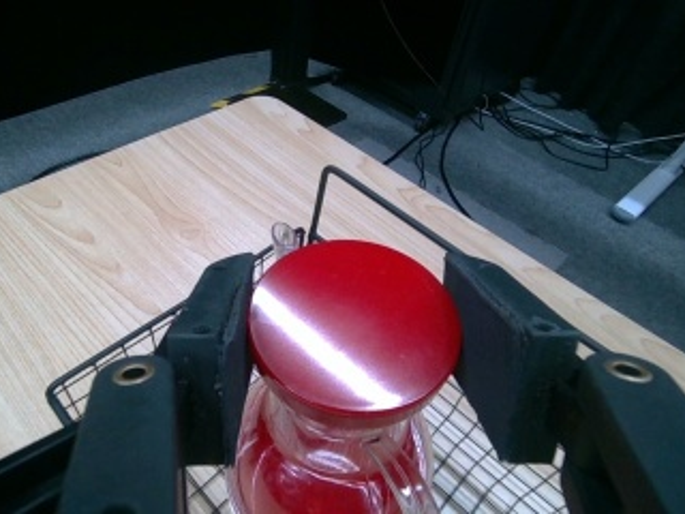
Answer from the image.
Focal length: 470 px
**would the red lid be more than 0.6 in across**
yes

